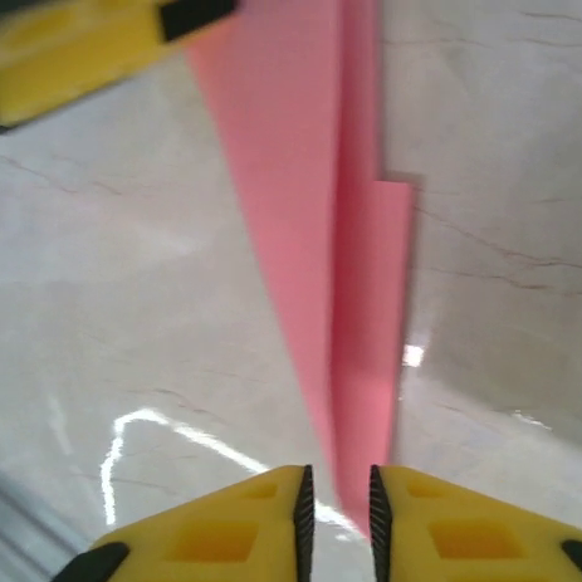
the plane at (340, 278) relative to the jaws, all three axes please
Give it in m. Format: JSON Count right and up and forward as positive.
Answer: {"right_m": 0.000, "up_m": 0.023, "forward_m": 0.047}
